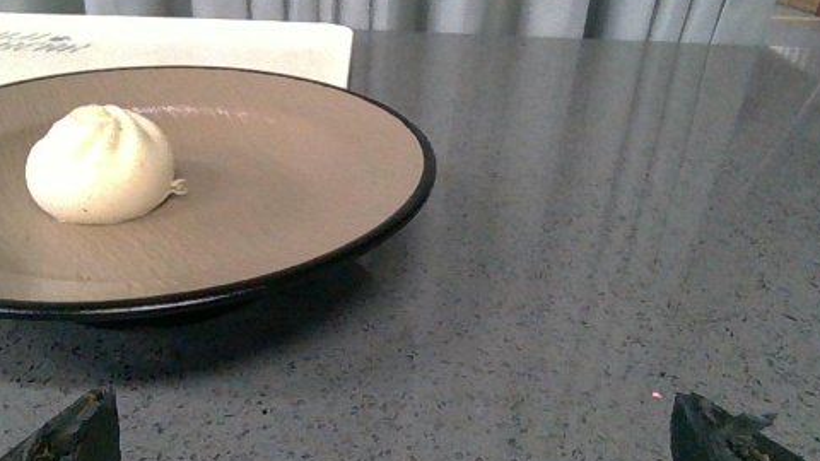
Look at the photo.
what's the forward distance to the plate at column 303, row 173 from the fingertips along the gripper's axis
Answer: 20.3 cm
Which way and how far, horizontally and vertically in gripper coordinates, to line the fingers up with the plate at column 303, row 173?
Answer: 1.8 cm left, then 4.8 cm down
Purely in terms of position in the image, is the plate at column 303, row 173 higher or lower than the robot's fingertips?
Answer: higher
